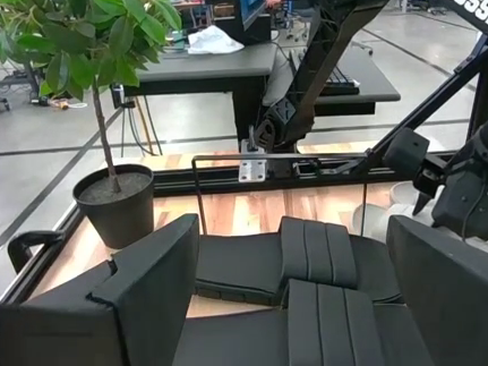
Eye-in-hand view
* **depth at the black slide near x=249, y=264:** 43 cm
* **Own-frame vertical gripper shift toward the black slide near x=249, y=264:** down
